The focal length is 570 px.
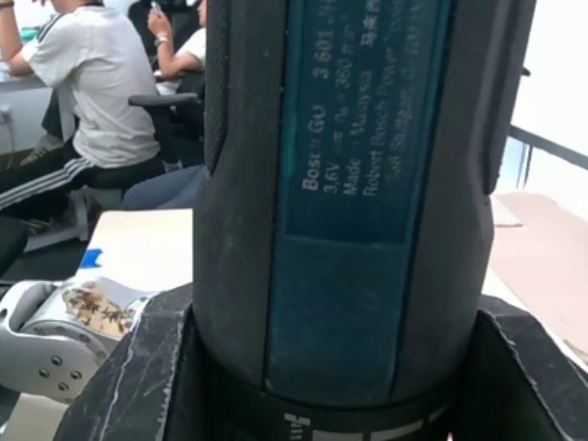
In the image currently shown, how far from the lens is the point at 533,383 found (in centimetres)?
6.3

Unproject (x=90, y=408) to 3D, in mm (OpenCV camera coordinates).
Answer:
(-22, 21, 62)

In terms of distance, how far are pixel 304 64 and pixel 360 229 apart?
18 millimetres

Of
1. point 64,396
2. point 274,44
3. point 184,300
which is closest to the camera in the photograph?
point 274,44

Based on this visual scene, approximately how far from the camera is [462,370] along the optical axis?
7.6 centimetres

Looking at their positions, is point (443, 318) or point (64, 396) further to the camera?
point (64, 396)

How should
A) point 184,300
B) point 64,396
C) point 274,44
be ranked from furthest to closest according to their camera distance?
1. point 64,396
2. point 184,300
3. point 274,44

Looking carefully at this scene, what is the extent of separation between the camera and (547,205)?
68.3 centimetres

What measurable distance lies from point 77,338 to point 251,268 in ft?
0.777

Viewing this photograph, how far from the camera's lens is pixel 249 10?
5.9 cm

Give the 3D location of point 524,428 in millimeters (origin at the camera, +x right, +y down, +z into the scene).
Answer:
(26, 23, 63)

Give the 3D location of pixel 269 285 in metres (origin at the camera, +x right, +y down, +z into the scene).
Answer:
(-0.003, 0.007, 0.065)

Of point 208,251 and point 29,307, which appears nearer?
point 208,251

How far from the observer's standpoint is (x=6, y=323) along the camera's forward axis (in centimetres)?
27.8

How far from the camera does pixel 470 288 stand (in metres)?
0.068

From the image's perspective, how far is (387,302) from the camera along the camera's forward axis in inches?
2.50

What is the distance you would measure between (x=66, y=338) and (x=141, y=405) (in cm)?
23.4

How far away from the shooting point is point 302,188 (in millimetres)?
61

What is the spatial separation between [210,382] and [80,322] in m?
0.222

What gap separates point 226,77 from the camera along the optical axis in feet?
0.205

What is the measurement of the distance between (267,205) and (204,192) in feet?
0.033

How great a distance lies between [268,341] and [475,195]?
0.028 metres
